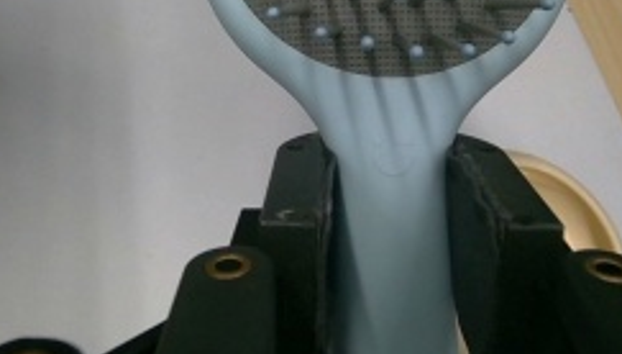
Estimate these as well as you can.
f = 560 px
The camera is separated from the surface at 354,144 by 83 millimeters.
Of the two, the surface at 566,219 and the surface at 267,139, the one nearest the camera is the surface at 566,219.
The estimated depth of the surface at 177,334 from the camera is 56 millimeters.
